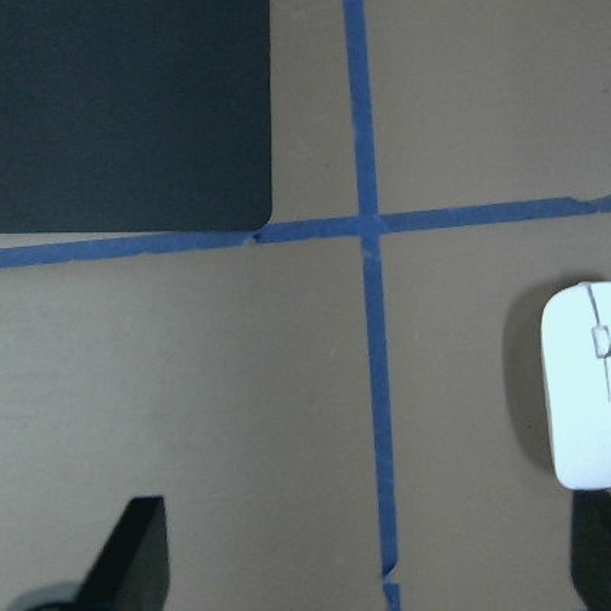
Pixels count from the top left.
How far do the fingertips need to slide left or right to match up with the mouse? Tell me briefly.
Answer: 0.127 metres right or so.
